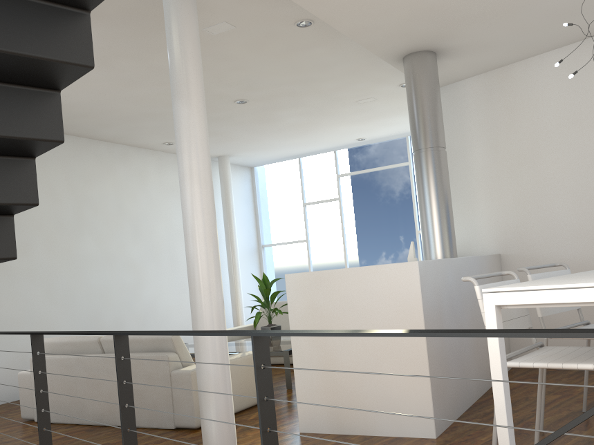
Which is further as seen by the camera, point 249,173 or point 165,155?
point 249,173

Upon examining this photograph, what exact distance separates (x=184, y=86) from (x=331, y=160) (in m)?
5.51

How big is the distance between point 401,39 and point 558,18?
93 cm

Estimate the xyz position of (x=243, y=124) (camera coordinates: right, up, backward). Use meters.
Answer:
(-0.54, 0.99, -6.28)

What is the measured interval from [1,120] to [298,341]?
1857mm

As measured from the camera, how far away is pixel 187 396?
11.5 feet

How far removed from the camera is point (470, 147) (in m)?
4.68

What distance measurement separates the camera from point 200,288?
105 inches

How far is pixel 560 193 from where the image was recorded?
4.17 m

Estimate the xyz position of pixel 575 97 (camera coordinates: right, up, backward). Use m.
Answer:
(1.87, 0.84, -4.10)

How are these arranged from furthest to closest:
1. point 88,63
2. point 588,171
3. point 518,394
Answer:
point 588,171 → point 518,394 → point 88,63

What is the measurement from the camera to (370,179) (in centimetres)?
786

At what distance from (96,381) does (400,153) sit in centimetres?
493

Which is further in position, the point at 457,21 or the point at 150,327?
the point at 150,327

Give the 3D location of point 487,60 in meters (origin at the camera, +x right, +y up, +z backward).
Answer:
(1.33, 1.13, -4.31)

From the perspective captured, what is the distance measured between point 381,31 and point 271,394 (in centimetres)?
271

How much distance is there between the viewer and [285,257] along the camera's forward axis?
8477 millimetres

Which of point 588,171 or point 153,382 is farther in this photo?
point 588,171

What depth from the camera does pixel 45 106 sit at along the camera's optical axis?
198 centimetres

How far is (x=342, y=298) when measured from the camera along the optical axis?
3092 millimetres

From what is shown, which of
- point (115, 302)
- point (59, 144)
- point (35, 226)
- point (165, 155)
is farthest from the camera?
point (165, 155)

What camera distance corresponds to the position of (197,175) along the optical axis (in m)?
2.70

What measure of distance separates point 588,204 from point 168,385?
2942 mm
